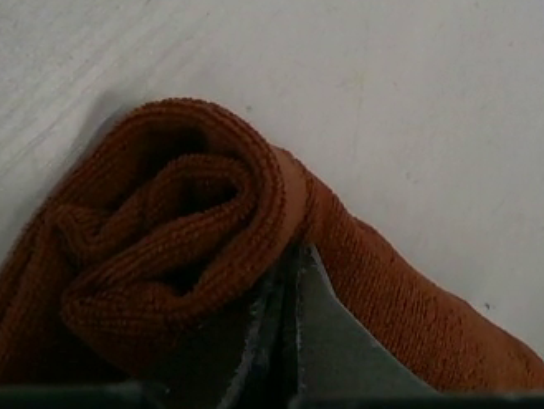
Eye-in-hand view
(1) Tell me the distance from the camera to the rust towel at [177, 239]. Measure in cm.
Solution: Approximately 12.4cm
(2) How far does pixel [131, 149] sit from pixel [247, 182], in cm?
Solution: Approximately 2.6cm
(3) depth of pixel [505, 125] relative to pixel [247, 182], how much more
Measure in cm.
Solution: Approximately 11.2cm
